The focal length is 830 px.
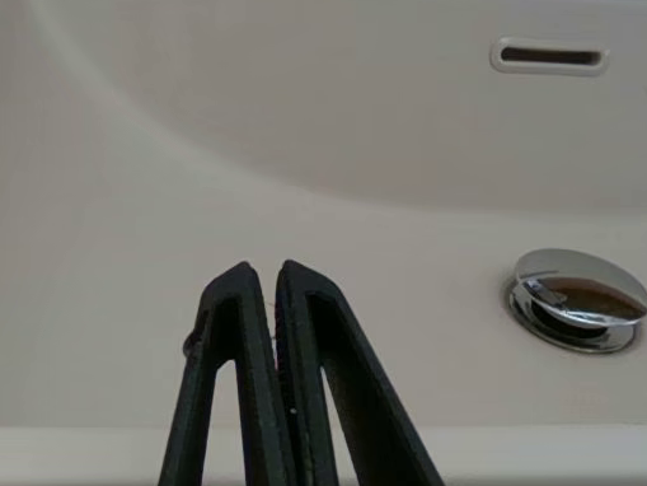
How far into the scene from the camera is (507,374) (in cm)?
38.9

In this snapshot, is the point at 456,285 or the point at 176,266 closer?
the point at 176,266

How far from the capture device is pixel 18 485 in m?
0.134

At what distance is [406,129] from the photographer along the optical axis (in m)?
0.472

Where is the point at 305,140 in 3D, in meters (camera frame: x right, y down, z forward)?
(-0.012, -0.055, 0.459)

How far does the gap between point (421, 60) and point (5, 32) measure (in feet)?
0.738

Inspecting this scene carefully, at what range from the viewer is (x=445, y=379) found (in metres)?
0.374

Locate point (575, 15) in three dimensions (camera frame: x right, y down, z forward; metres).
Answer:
(0.130, -0.119, 0.477)

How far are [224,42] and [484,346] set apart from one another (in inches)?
7.92

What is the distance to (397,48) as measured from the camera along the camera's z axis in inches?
18.07

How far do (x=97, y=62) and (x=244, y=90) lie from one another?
78mm

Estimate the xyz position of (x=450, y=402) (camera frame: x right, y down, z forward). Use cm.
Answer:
(5.3, 6.9, 36.1)

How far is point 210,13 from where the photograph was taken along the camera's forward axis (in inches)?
16.88

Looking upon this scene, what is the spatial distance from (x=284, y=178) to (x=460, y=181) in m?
0.101

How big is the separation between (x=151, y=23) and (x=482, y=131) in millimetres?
190

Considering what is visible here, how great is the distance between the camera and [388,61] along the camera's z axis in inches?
18.08

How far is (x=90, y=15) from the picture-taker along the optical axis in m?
0.412

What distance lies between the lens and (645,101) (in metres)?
0.498

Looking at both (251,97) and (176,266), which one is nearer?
(176,266)

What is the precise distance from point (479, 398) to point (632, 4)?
24.4 centimetres
